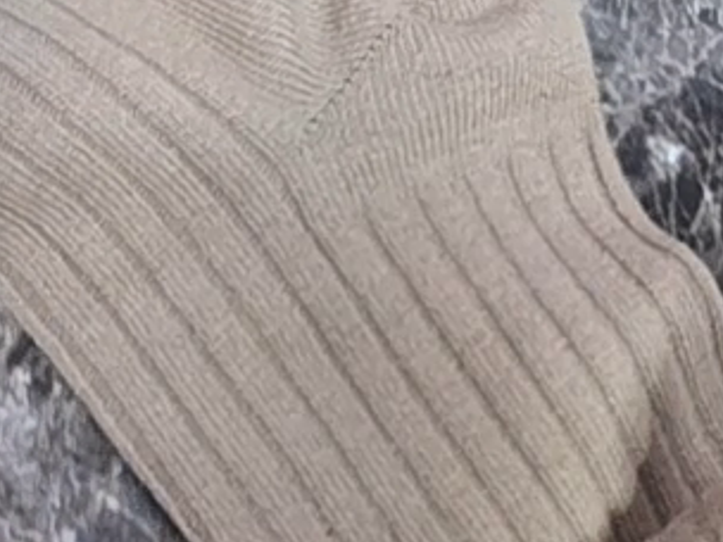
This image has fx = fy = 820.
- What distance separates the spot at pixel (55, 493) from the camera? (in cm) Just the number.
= 8.9
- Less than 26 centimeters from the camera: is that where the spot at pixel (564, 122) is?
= yep
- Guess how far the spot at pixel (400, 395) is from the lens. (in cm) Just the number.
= 9.6
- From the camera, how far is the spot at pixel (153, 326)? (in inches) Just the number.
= 3.6
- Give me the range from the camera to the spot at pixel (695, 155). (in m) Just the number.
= 0.118
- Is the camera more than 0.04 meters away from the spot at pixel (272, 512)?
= yep
